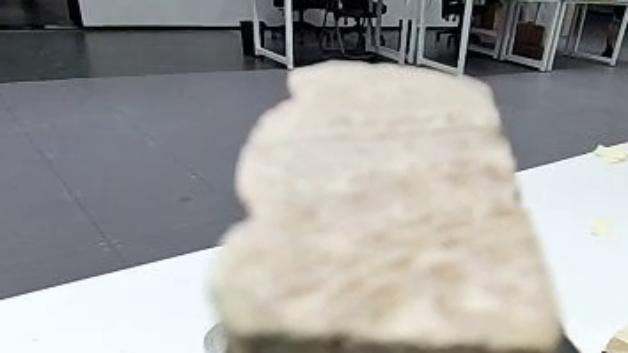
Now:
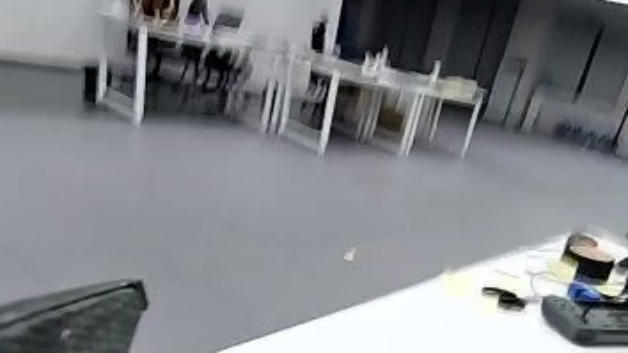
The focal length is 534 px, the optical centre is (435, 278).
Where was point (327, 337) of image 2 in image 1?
hidden
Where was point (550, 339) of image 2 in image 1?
out of view
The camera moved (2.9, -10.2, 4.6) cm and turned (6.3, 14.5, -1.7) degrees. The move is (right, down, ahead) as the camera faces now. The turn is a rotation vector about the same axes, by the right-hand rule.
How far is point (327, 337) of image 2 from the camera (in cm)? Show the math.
In image 1: hidden, so can't triangulate
Depth by eye ≈ 61.5 cm
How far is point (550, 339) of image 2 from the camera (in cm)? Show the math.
In image 1: out of view, so can't triangulate
Depth by eye ≈ 76.4 cm
